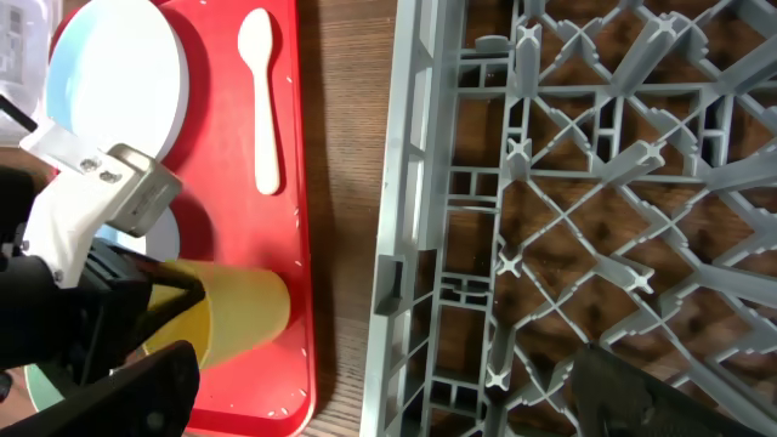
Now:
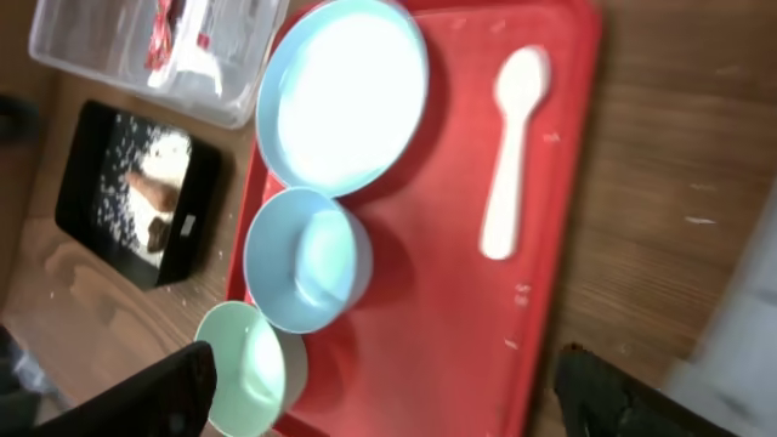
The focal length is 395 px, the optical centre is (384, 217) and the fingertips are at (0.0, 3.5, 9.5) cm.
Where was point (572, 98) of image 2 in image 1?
[293, 43]
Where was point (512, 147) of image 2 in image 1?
[262, 94]
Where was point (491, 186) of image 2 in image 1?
[254, 132]
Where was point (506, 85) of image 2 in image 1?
[245, 41]
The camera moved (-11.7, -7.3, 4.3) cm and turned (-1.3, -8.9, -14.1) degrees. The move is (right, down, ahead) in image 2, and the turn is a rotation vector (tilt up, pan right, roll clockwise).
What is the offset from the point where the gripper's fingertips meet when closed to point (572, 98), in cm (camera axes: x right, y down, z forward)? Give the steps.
Same point in image 1: (293, 43)
Lens distortion: small
Corrected for the turn = (293, 43) rotated by (1.3, 8.9, 14.1) degrees = (400, 26)
Shift in x = 400 - 572 = -172 px
Pixels from centre = 400 - 384 = 16 px
Depth = (focal length × move right - pixels from centre × move ahead) / shift = (395 × (-11.7) - 16 × 4.3) / (-172) = (-4621.5 - 68.8) / (-172) = -4690.3 / (-172) = 27.3 cm
Right of the camera = (x - centre x) × depth / focal length = (572 - 384) × 27.3 / 395 = 13.0 cm
Down from the camera = (y - centre y) × depth / focal length = (98 - 217) × 27.3 / 395 = -8.2 cm
From the fingertips = (right, down, depth) - fingertips = (13.0, -8.2, 27.3) - (0.0, 3.5, 9.5) = (13.0, -11.7, 17.8) cm
Would closing now pinch that exact spot? no
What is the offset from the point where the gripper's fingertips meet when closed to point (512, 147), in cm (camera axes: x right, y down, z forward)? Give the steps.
Same point in image 1: (262, 94)
Lens distortion: small
Corrected for the turn = (262, 94) rotated by (1.3, 8.9, 14.1) degrees = (359, 70)
Shift in x = 359 - 512 = -153 px
Pixels from centre = 359 - 384 = -25 px
Depth = (focal length × move right - pixels from centre × move ahead) / shift = (395 × (-11.7) - (-25) × 4.3) / (-153) = (-4621.5 - (-107.5)) / (-153) = -4514 / (-153) = 29.5 cm
Right of the camera = (x - centre x) × depth / focal length = (512 - 384) × 29.5 / 395 = 9.6 cm
Down from the camera = (y - centre y) × depth / focal length = (147 - 217) × 29.5 / 395 = -5.2 cm
From the fingertips = (right, down, depth) - fingertips = (9.6, -5.2, 29.5) - (0.0, 3.5, 9.5) = (9.6, -8.7, 20.0) cm
Would closing now pinch that exact spot? no
